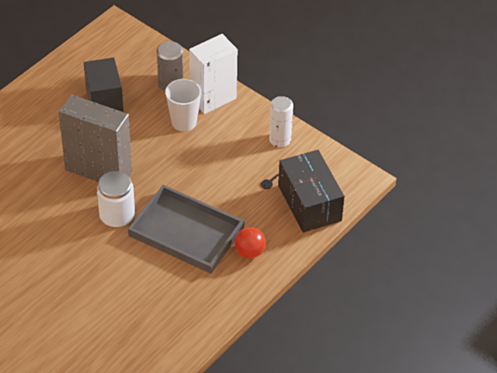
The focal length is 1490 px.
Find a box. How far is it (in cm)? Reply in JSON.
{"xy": [214, 72], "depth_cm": 368.5}
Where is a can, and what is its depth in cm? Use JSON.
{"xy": [280, 121], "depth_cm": 362.8}
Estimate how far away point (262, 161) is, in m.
3.67
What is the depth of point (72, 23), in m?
5.31
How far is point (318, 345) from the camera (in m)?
4.44
